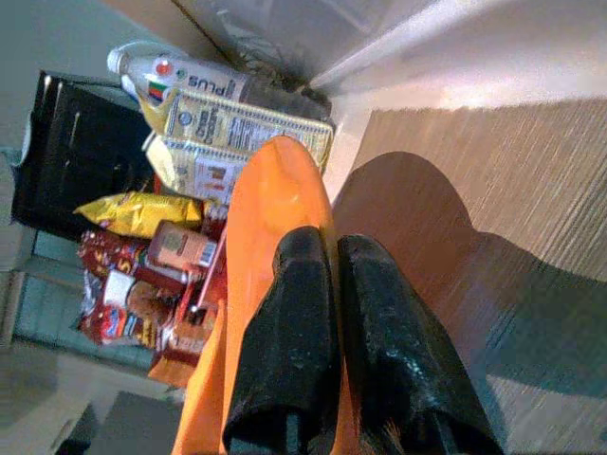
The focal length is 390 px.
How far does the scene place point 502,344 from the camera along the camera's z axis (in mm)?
95

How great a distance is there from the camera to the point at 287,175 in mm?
141

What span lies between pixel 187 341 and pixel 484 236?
0.532m

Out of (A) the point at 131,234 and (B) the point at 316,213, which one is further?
(A) the point at 131,234

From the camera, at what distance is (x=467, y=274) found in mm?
114

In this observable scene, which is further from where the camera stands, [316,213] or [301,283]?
[316,213]

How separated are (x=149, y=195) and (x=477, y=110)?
518 mm

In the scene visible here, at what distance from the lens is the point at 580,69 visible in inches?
3.50

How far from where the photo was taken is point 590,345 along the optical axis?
0.079m

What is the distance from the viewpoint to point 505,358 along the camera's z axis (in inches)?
3.69

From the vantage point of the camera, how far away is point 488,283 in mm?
105

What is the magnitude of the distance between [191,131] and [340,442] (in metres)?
0.365

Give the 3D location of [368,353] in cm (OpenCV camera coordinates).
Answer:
(1.0, 2.1, 6.1)

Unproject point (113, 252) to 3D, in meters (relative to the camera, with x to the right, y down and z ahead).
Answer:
(-0.279, 0.044, 0.556)

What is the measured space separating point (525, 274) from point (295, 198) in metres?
0.068

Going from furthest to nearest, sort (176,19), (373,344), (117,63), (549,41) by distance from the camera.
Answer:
(117,63) → (176,19) → (549,41) → (373,344)

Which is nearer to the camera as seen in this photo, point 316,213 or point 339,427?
point 339,427

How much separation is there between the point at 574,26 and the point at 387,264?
66 mm

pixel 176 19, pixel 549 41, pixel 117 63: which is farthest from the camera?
pixel 117 63

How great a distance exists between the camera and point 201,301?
427 mm

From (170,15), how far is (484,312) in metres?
0.394

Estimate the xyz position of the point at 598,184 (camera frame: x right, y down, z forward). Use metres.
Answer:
(0.062, -0.008, 0.081)

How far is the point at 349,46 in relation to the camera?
0.215 meters
